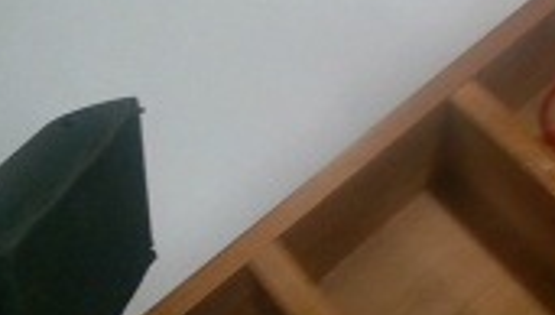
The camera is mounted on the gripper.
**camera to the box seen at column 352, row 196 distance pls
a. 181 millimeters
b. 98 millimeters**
a. 181 millimeters

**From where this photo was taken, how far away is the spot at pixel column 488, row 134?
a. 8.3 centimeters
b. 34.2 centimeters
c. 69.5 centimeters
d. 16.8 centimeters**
d. 16.8 centimeters

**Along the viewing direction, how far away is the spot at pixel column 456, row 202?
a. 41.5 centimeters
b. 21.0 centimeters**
b. 21.0 centimeters

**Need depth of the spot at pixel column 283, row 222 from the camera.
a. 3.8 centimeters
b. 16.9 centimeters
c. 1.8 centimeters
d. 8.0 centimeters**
b. 16.9 centimeters

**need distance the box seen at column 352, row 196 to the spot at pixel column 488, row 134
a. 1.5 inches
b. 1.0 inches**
a. 1.5 inches

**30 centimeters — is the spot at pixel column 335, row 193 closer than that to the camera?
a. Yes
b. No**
a. Yes

